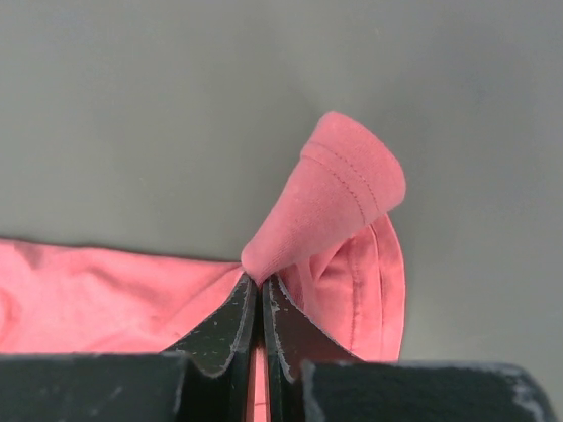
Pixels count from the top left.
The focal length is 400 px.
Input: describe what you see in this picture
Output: A black two-finger gripper is pinching a fold of pink cloth with a stitched hem, over a plain grey surface.
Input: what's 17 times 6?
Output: 17 times 6 is 102.
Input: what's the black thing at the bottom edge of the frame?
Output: It's a gripper with two dark fingers that meet at their tips.
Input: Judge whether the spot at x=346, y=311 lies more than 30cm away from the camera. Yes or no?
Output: no
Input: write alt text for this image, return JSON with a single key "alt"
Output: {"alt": "Black gripper fingers pinching a piece of pink fabric above a plain grey surface"}
